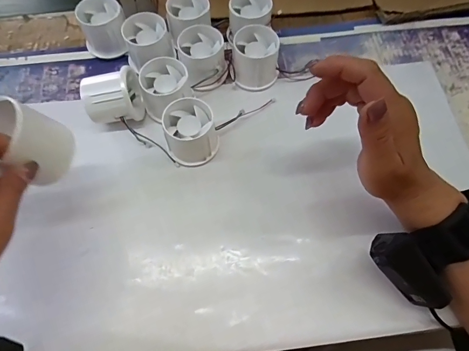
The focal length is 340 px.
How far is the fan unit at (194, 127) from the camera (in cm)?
35.7
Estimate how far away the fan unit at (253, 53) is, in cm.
39.4
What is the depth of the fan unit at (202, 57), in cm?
39.7
